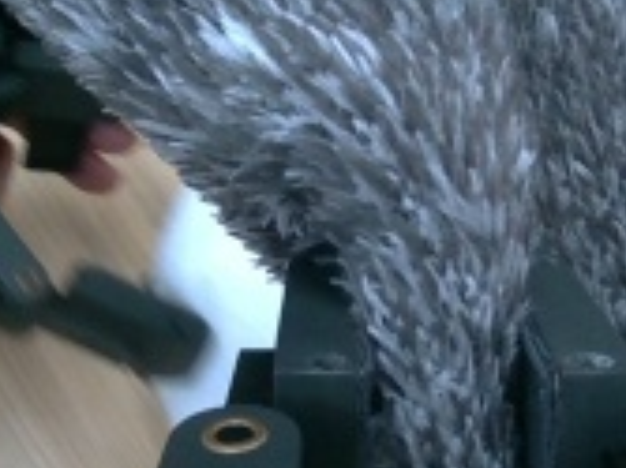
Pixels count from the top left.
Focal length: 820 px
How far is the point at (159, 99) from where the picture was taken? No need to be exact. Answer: Approx. 4 inches.
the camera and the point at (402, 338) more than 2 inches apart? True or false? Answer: True.
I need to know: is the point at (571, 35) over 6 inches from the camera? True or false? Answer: False.
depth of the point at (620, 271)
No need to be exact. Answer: Approx. 5 inches.
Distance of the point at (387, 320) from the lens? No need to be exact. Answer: Approx. 3 inches.
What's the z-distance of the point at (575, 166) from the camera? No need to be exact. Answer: Approx. 5 inches.
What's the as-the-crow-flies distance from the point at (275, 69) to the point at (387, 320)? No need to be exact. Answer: Approx. 1 inch.
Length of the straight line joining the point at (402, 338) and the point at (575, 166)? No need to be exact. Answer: Approx. 2 inches.
